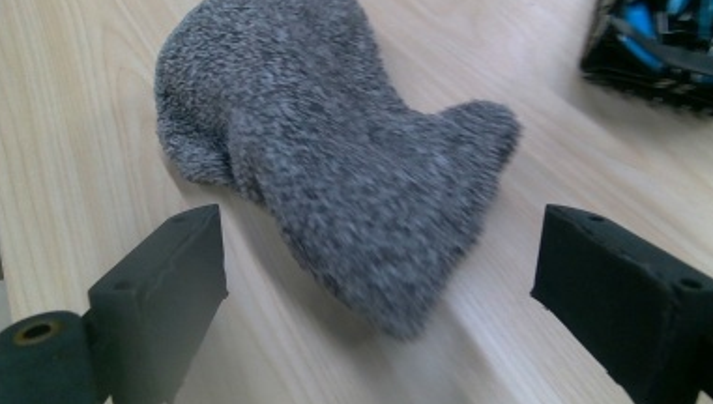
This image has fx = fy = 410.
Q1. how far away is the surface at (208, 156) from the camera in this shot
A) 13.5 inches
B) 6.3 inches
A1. B

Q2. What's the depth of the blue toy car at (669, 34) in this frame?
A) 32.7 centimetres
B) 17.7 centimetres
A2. B

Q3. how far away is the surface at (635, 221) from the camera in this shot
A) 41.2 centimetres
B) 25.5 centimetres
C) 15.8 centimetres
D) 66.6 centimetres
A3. C

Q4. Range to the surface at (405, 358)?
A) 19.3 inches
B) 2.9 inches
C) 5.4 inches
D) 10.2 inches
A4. C

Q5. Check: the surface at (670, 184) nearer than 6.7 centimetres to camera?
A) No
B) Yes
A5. A

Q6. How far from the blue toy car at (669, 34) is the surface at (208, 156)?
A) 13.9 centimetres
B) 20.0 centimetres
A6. B

